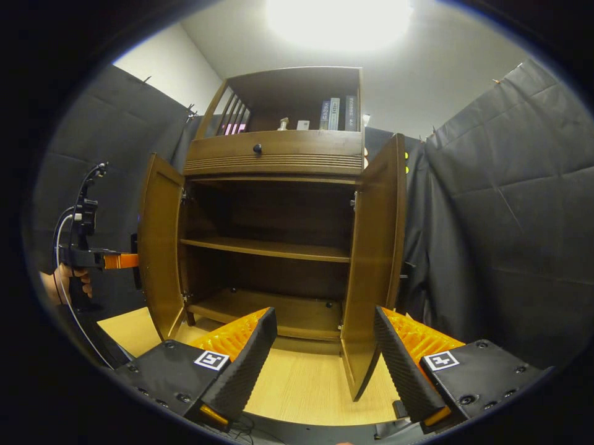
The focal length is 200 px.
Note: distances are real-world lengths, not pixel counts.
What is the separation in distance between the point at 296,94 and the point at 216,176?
561mm

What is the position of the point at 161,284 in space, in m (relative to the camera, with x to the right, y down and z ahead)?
(-0.415, 0.201, 0.466)

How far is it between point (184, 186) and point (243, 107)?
23.35 inches

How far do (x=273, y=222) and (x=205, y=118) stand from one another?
1.912 ft

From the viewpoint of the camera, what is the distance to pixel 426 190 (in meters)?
1.117

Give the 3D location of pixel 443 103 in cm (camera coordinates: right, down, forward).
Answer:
(127.7, -128.4, 112.8)

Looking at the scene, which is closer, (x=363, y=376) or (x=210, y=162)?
(x=363, y=376)

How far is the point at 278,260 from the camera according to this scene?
2.980ft

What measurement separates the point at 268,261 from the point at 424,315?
101.0cm

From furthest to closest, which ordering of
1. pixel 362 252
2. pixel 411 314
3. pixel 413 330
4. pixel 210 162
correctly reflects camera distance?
1. pixel 411 314
2. pixel 210 162
3. pixel 362 252
4. pixel 413 330

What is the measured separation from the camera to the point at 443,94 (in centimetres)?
111.6

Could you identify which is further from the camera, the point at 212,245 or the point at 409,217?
the point at 409,217

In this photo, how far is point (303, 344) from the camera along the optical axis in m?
0.600

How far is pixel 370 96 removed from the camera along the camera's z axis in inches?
53.24

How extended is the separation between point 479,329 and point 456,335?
16.7 centimetres

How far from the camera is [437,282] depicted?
0.862m

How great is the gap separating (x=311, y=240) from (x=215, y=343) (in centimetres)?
77.6

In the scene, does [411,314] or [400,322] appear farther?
[411,314]

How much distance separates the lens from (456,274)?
2.464 feet

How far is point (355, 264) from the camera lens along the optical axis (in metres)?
0.437

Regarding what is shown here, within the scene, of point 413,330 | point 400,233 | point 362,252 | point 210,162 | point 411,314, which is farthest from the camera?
point 411,314

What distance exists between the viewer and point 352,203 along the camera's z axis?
499 millimetres

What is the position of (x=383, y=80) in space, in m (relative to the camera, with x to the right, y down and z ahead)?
(0.731, -1.541, 1.283)
